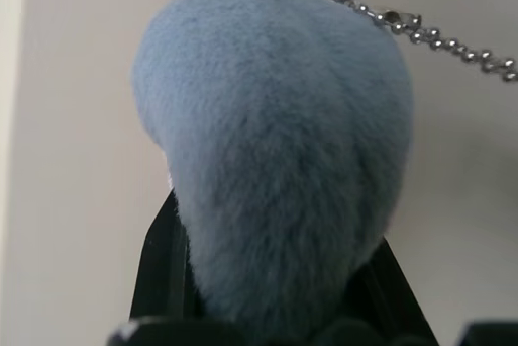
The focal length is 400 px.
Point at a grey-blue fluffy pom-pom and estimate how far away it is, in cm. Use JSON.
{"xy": [281, 137], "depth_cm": 5.6}
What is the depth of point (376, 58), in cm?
6.6
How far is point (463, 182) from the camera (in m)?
0.111
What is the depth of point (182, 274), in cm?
6.1
